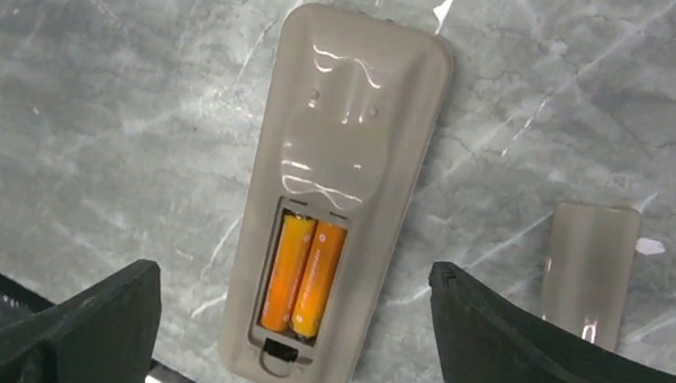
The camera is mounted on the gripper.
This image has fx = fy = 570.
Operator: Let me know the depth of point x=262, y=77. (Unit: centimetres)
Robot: 18.5 cm.
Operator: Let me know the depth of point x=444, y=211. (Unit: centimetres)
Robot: 18.5 cm.
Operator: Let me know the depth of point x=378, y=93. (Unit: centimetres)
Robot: 15.9 cm.
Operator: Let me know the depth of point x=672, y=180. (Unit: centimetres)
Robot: 16.6 cm.
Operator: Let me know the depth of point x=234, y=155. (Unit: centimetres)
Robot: 19.7 cm.
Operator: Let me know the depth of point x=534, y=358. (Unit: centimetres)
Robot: 8.3 cm.
